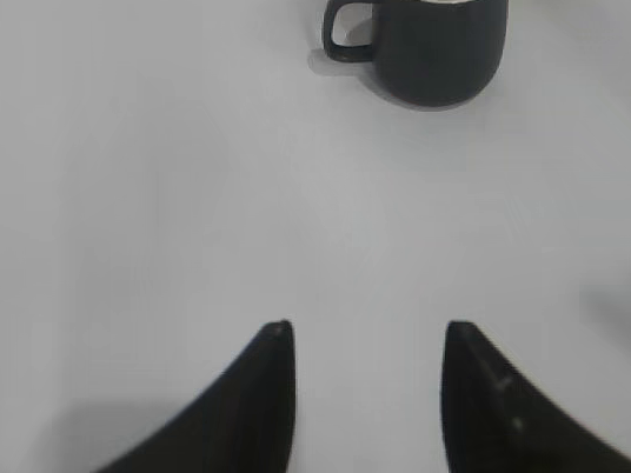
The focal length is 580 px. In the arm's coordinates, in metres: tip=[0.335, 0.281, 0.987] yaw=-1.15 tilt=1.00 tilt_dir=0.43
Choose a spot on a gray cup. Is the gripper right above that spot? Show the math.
Gray cup: at (438, 22)
Spot straight below the gripper: below the image
Error right in the image ≈ 0.044 m
Error up in the image ≈ 0.248 m
Image right, in the arm's axes = (cos(yaw), sin(yaw)) = (cos(-1.15), sin(-1.15)) = (0.408, -0.913)
Image up, in the arm's axes = (-sin(yaw), cos(yaw)) = (0.913, 0.408)
Move = error right × image right + error up × image up = 0.044 × (0.408, -0.913) + 0.248 × (0.913, 0.408) = (0.244, 0.061) m
New position = tip + move = (0.335, 0.281) + (0.244, 0.061) = (0.579, 0.342) m
Length of the move = √(0.244² + 0.061²) = 0.252 m
Lined up (within 0.02 m)? 0.252 ≥ 0.02, so no
